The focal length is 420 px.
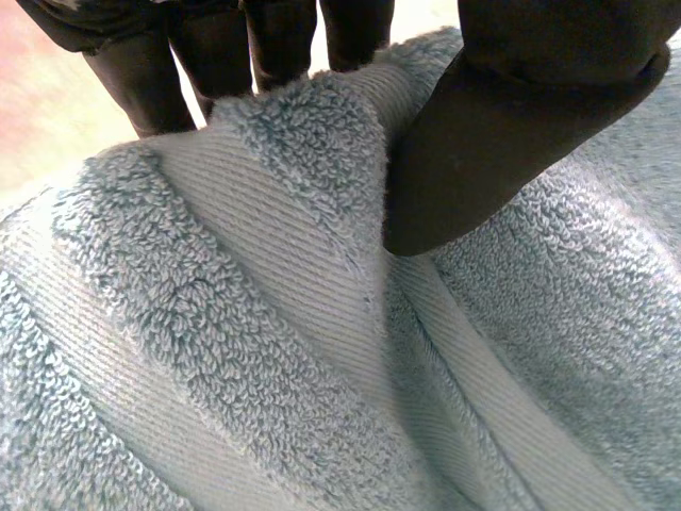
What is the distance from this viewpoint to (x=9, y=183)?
68.4 centimetres

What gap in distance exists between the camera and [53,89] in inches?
30.92

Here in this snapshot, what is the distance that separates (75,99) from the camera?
2.603 ft

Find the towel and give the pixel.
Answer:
[267, 352]

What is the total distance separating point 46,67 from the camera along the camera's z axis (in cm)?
80.2

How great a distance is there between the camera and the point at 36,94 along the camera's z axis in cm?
76.5
